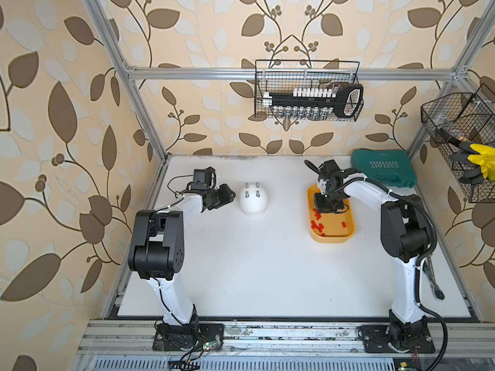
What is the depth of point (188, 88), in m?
0.993
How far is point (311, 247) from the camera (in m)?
0.957
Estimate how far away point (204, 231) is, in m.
0.984
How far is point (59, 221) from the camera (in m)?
0.672
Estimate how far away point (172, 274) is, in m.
0.539
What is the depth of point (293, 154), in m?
1.263
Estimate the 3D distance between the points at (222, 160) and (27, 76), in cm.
72.7
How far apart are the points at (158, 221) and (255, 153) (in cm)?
75.9
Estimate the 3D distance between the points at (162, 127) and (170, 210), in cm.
71.3
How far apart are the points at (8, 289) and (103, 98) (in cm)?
58.0
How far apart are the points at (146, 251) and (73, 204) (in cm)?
40.5
